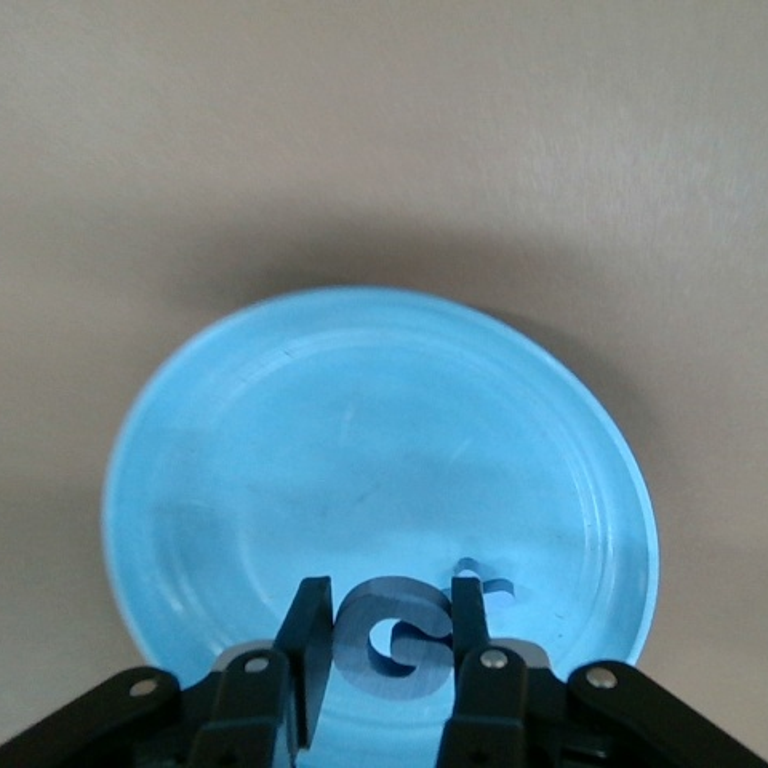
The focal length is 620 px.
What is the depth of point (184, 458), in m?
0.23
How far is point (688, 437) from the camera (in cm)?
21.9
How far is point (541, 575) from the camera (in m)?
0.23
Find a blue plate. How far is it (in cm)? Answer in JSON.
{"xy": [351, 436], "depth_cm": 22.9}
